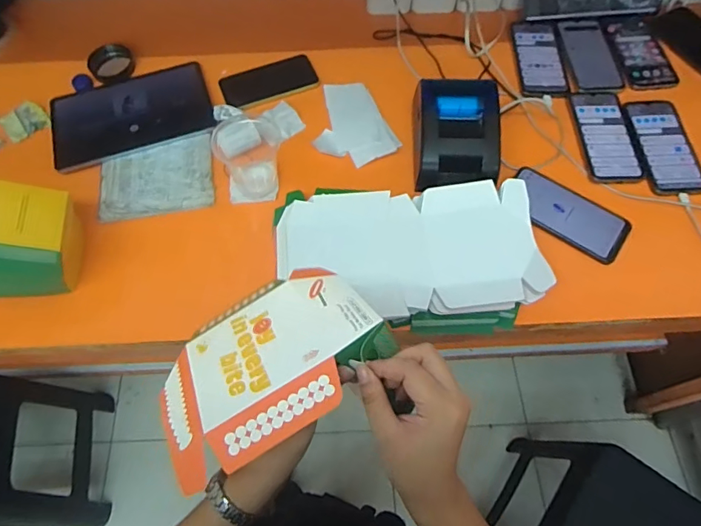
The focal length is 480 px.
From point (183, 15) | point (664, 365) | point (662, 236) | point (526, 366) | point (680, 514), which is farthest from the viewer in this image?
point (526, 366)

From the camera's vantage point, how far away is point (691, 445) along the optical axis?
1229 millimetres

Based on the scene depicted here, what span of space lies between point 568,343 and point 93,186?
1122 mm

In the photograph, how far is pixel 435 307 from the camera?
23.33 inches

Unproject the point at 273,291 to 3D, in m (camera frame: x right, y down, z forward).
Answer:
(-0.070, 0.026, 0.430)

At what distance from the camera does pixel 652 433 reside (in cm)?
131.2

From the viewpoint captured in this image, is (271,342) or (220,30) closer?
(271,342)

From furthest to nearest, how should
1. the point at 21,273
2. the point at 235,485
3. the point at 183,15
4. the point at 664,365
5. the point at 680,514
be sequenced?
the point at 664,365 → the point at 183,15 → the point at 680,514 → the point at 21,273 → the point at 235,485

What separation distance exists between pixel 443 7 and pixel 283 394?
30.90 inches

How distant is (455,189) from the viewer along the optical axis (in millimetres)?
654

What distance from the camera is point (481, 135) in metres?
0.658

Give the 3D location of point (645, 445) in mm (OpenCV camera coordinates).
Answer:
(787, 488, 1309)

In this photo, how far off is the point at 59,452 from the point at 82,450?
6.80 inches

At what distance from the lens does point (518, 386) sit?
4.533ft

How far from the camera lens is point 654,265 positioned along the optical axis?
2.102 feet

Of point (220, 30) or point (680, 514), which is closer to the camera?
point (680, 514)

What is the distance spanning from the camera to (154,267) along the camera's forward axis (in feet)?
2.229

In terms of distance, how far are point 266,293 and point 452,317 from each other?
10.63 inches

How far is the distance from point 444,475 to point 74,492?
3.813 feet

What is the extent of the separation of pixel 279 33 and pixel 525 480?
1266 millimetres

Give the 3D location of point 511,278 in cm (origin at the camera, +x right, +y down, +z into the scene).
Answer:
(19.8, 1.9, 60.0)

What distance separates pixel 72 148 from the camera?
706 millimetres
